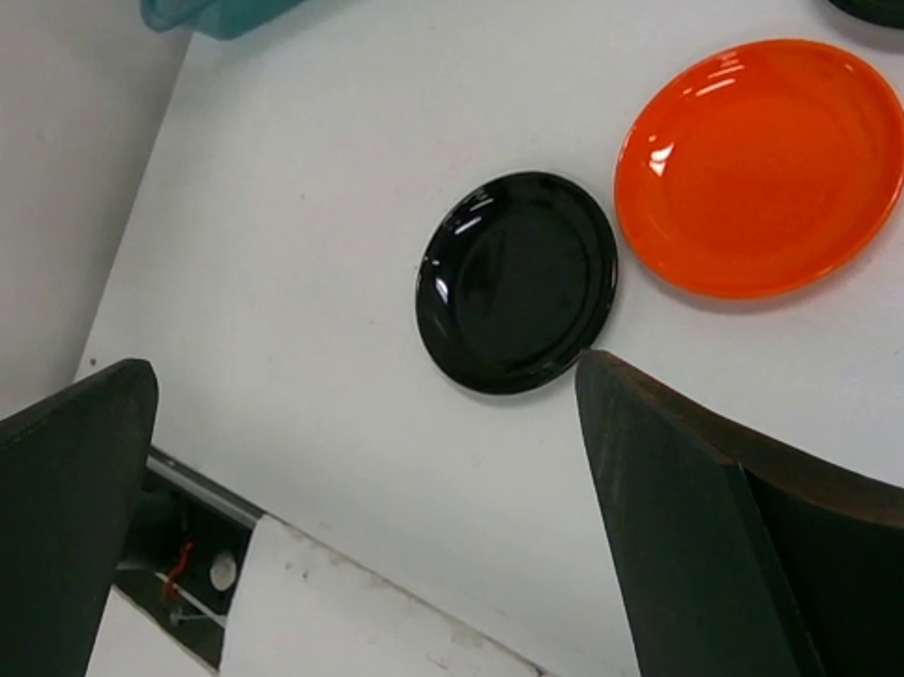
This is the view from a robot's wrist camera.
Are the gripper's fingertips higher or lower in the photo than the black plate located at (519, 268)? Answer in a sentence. In the photo, the gripper's fingertips appear lower than the black plate located at (519, 268).
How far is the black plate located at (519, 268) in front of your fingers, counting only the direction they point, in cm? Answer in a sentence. The axial distance from the jaws to the black plate located at (519, 268) is 23.9 centimeters.
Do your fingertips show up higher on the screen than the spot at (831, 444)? Yes.
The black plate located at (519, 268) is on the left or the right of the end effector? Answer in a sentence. Aligning the TCP with the black plate located at (519, 268) requires a shift to the right.
